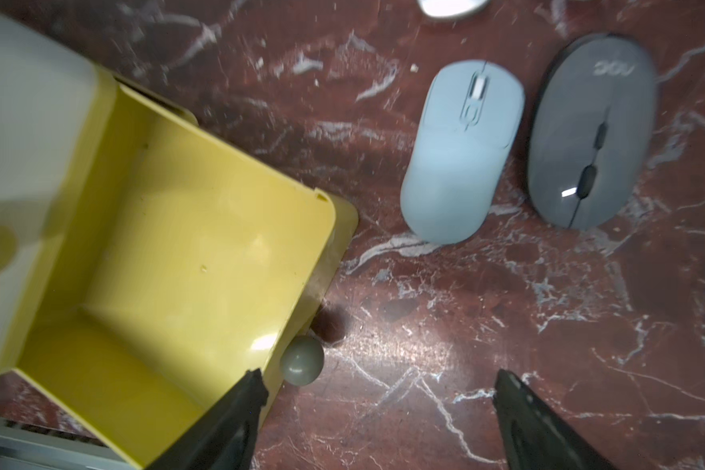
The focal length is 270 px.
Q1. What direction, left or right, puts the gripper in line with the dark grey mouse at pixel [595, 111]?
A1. right

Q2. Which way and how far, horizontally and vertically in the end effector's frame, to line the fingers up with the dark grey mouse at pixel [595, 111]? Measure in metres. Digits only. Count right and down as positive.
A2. 0.118, -0.077

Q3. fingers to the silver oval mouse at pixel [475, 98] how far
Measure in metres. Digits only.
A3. 0.152

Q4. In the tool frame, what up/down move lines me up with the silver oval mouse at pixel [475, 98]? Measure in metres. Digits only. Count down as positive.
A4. -0.083

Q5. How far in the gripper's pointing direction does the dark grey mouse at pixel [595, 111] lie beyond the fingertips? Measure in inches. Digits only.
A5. 3.8

